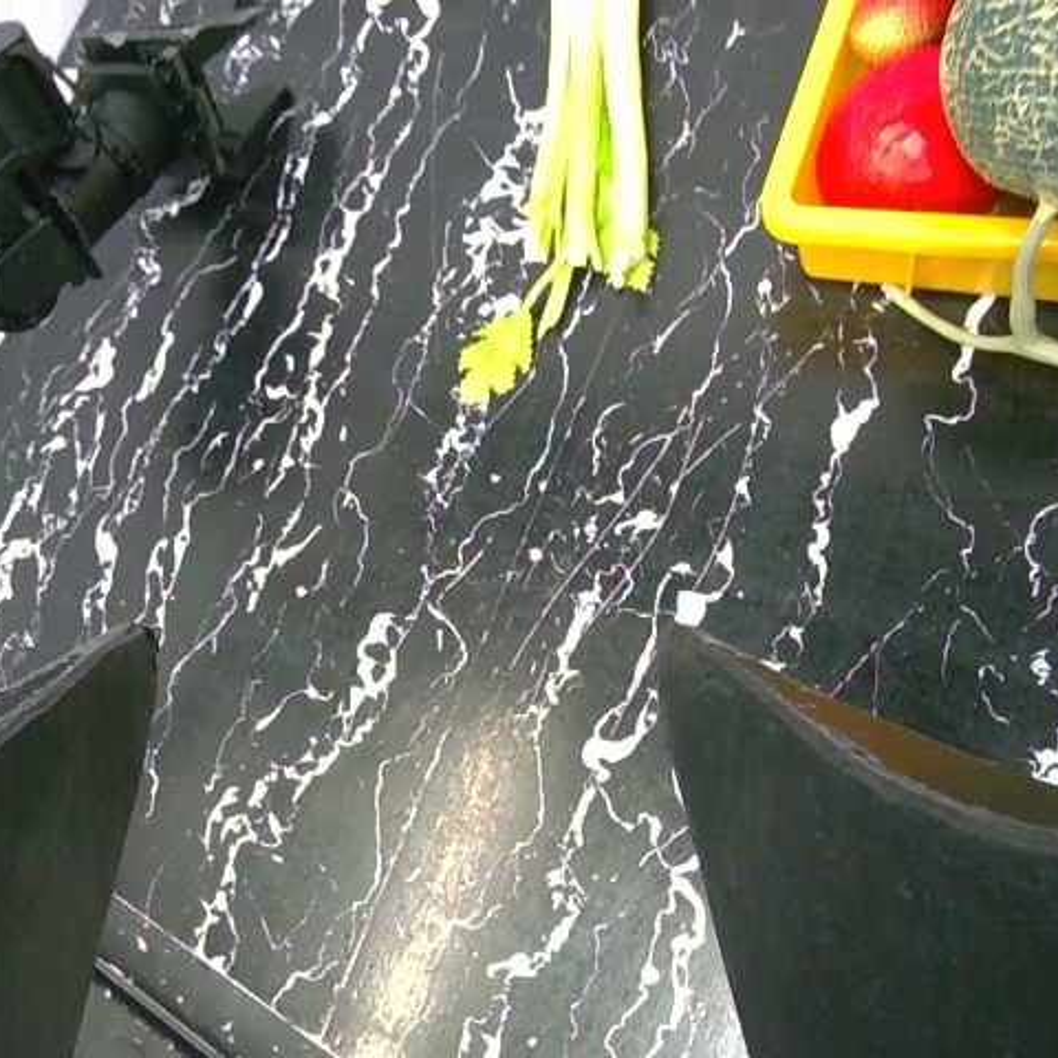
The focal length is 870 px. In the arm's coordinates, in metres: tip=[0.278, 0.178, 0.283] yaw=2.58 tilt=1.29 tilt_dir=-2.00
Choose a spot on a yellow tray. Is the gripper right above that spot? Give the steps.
Yellow tray: pixel (918, 252)
Where the gripper would land: (681, 794)
Error right in the picture ~ 0.129 m
Error up in the picture ~ 0.198 m
Picture right, in the arm's axes = (cos(yaw), sin(yaw)) = (cos(2.58), sin(2.58)) = (-0.846, 0.533)
Picture up, in the arm's axes = (-sin(yaw), cos(yaw)) = (-0.533, -0.846)
Move = error right * picture right + error up * picture up = 0.129 * (-0.846, 0.533) + 0.198 * (-0.533, -0.846) = (-0.215, -0.099) m
Goal = tip + move = (0.278, 0.178) + (-0.215, -0.099) = (0.063, 0.079) m
Distance to move = sqrt((-0.215)**2 + (-0.099)**2) = 0.237 m
Lined up (within 0.02 m)? 0.237 >= 0.02, so no
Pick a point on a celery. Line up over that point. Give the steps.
Celery: pixel (589, 192)
Where the gripper would land: (681, 794)
Error right in the picture ~ -0.004 m
Error up in the picture ~ 0.307 m
Picture right, in the arm's axes = (cos(yaw), sin(yaw)) = (cos(2.58), sin(2.58)) = (-0.846, 0.533)
Picture up, in the arm's axes = (-sin(yaw), cos(yaw)) = (-0.533, -0.846)
Move = error right * picture right + error up * picture up = -0.004 * (-0.846, 0.533) + 0.307 * (-0.533, -0.846) = (-0.160, -0.262) m
Goal = tip + move = (0.278, 0.178) + (-0.160, -0.262) = (0.118, -0.084) m
Distance to move = sqrt((-0.160)**2 + (-0.262)**2) = 0.307 m
Lined up before the move (within 0.02 m)? 0.307 >= 0.02, so no
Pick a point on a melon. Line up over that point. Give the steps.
Melon: pixel (1030, 65)
Where the gripper would land: (681, 794)
Error right in the picture ~ 0.153 m
Error up in the picture ~ 0.189 m
Picture right, in the arm's axes = (cos(yaw), sin(yaw)) = (cos(2.58), sin(2.58)) = (-0.846, 0.533)
Picture up, in the arm's axes = (-sin(yaw), cos(yaw)) = (-0.533, -0.846)
Move = error right * picture right + error up * picture up = 0.153 * (-0.846, 0.533) + 0.189 * (-0.533, -0.846) = (-0.230, -0.078) m
Goal = tip + move = (0.278, 0.178) + (-0.230, -0.078) = (0.048, 0.100) m
Distance to move = sqrt((-0.230)**2 + (-0.078)**2) = 0.243 m
Lined up before the move (within 0.02 m)? 0.243 >= 0.02, so no
